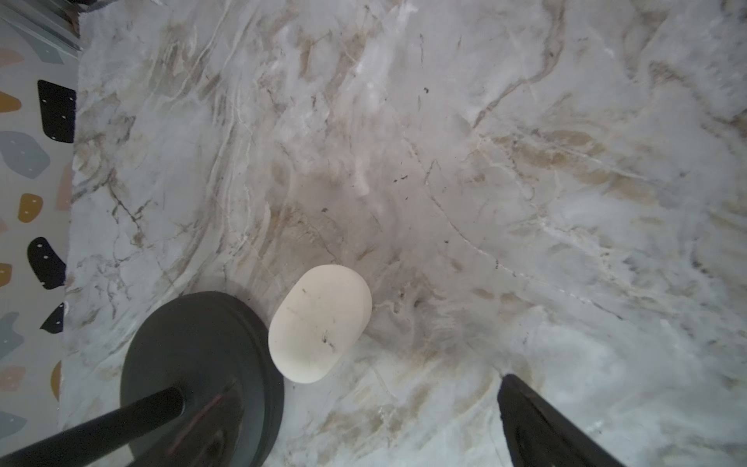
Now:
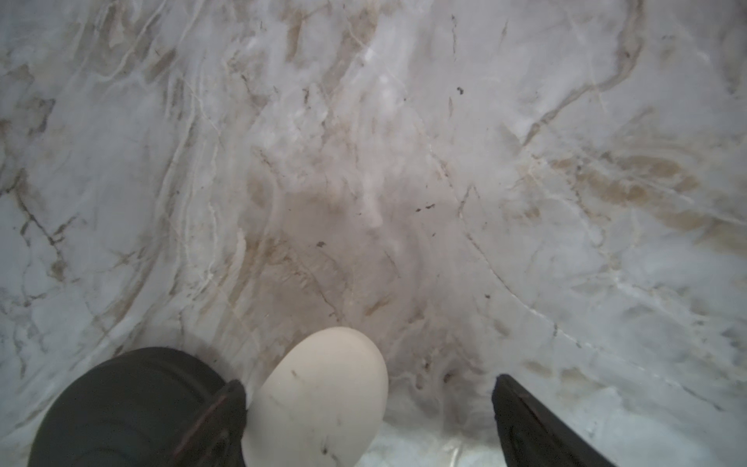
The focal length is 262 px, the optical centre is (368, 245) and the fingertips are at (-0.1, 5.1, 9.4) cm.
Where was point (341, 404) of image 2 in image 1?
[335, 308]
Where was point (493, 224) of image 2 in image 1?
[450, 188]
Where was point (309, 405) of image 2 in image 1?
[313, 310]
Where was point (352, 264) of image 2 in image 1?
[347, 223]
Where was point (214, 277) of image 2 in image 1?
[248, 238]
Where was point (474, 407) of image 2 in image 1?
[436, 324]
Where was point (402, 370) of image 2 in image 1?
[383, 299]
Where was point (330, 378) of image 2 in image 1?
[327, 292]
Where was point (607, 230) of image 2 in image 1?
[535, 187]
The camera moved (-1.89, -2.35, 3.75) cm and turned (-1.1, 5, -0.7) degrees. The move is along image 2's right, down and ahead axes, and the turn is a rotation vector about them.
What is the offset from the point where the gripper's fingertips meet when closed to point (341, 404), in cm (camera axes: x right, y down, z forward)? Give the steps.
Match in image 1: (335, 308)
Lens distortion: small
With the camera's turn undone = (335, 308) rotated by (1.1, -5, 0.7) degrees = (311, 303)
Parallax in y = 303 - 404 = -101 px
Pixels from centre = 303 - 245 = 58 px
Depth = (focal length * move down - pixels from centre * move ahead) / parallax = (262 * (-2.35) - 58 * 3.75) / (-101) = (-615.7 - 217.5) / (-101) = -833.2 / (-101) = 8.2 cm
Right of the camera: about -0.9 cm
Down from the camera: about 4.7 cm
From the fingertips = (right, down, depth) - fingertips = (-0.9, 4.7, 8.2) - (-0.1, 5.1, 9.4) = (-0.8, -0.4, -1.2) cm
Between the fingers? yes
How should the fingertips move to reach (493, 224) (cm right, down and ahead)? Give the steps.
Match in image 1: (450, 188)
Lens distortion: small
With the camera's turn undone = (450, 188) rotated by (1.1, -5, 0.7) degrees = (426, 185)
Parallax in x = 426 - 493 = -67 px
Pixels from centre = 426 - 368 = 58 px
Depth = (focal length * move right - pixels from centre * move ahead) / parallax = (262 * (-1.89) - 58 * 3.75) / (-67) = (-495.18 - 217.5) / (-67) = -712.68 / (-67) = 10.6 cm
Right of the camera = (x - centre x) * depth / focal length = (493 - 368) * 10.6 / 262 = 5.1 cm
Down from the camera = (y - centre y) * depth / focal length = (224 - 245) * 10.6 / 262 = -0.8 cm
From the fingertips = (right, down, depth) - fingertips = (5.1, -0.8, 10.6) - (-0.1, 5.1, 9.4) = (5.2, -5.9, 1.2) cm
Between the fingers? no
